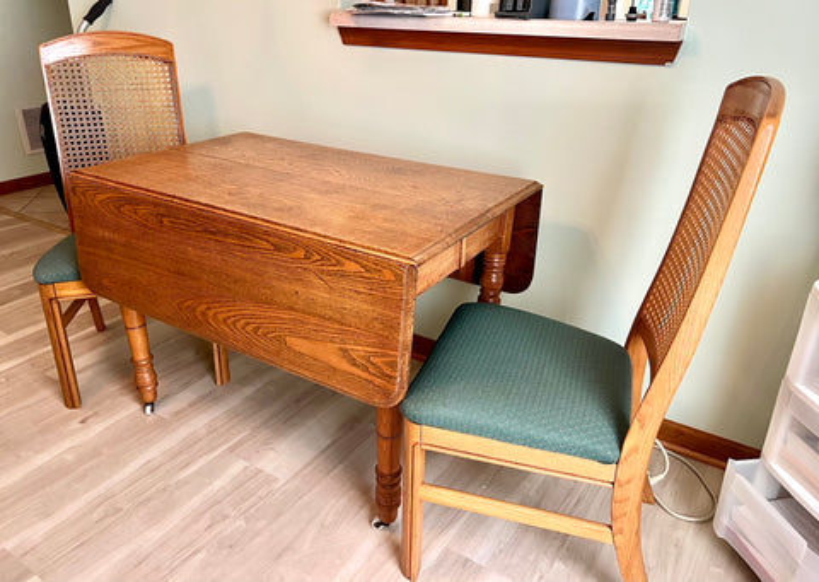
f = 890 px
[request] When you look at this picture and think about how far things are from the camera, which would you say is nearer, the chair backrest frame at (712, 265) or the wooden chair at (99, 132)? Tell me briefly.
[reply] The chair backrest frame sits closer.
[request] If I'm looking through this camera, how far away is the chair with green seat at (586, 371)? Round it. Tell me briefly.
[reply] Depth: 1.7m.
[request] How far is it from the wooden chair at (99, 132) over to the chair backrest frame at (712, 265)? Round it. Tell me briefly.
[reply] 1.6m or so.
[request] how far away is the spot at (761, 371) from the camera in this shot
Round it. Tell me briefly.
[reply] It's 2.0m away.
